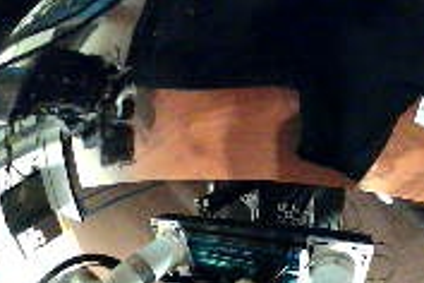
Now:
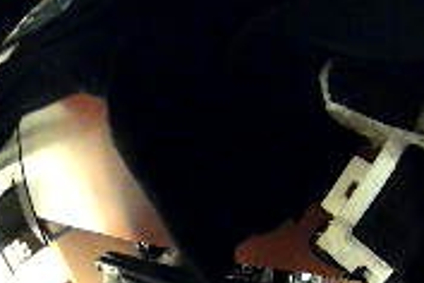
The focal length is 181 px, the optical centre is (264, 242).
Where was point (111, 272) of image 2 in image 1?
[170, 226]
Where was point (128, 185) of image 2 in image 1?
[237, 143]
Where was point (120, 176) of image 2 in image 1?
[232, 138]
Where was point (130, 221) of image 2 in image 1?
[230, 166]
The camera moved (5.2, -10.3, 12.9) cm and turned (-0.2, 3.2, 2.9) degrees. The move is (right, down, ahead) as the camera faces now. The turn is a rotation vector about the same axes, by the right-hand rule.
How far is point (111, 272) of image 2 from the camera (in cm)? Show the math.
Match in image 1: (170, 226)
Lens distortion: too large to triangulate
Depth by eye ≈ 33.5 cm
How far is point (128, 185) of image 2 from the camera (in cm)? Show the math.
Match in image 1: (237, 143)
Lens distortion: too large to triangulate
Depth by eye ≈ 12.8 cm
